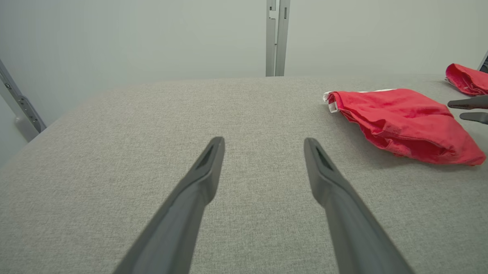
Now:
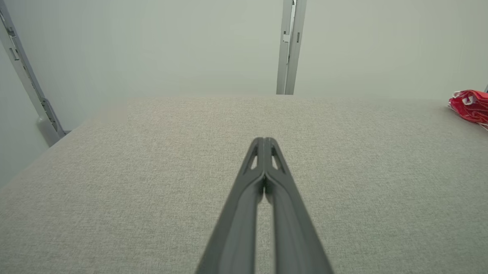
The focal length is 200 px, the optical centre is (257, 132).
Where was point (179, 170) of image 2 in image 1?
[153, 168]
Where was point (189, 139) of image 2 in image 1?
[165, 132]
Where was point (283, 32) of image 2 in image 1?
[269, 8]
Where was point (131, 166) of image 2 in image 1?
[101, 167]
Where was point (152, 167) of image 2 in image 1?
[123, 167]
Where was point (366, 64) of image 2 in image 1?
[359, 38]
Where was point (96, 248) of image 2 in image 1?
[61, 262]
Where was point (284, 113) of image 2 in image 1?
[270, 97]
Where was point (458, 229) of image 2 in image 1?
[458, 216]
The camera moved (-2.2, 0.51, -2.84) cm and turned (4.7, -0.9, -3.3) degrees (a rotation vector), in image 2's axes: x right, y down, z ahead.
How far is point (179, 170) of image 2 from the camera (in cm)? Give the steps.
Match in image 1: (153, 168)
Lens distortion: small
Without the rotation = (153, 168) rotated by (-4.7, 0.9, 3.3) degrees = (153, 179)
Parallax in x = 153 − 179 = -26 px
Pixels from centre = 153 − 257 = -104 px
Depth = (focal length × move right − pixels from centre × move ahead) ÷ parallax = (200 × (-2.2) − (-104) × (-2.84)) ÷ (-26) = (-440 − 295.36) ÷ (-26) = -735.36 ÷ (-26) = 28.3 cm
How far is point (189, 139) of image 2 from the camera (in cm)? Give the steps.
Match in image 1: (165, 132)
Lens distortion: small
Without the rotation = (165, 132) rotated by (-4.7, 0.9, 3.3) degrees = (168, 143)
Parallax in x = 168 − 189 = -21 px
Pixels from centre = 168 − 257 = -89 px
Depth = (focal length × move right − pixels from centre × move ahead) ÷ parallax = (200 × (-2.2) − (-89) × (-2.84)) ÷ (-21) = (-440 − 252.76) ÷ (-21) = -692.76 ÷ (-21) = 33.0 cm
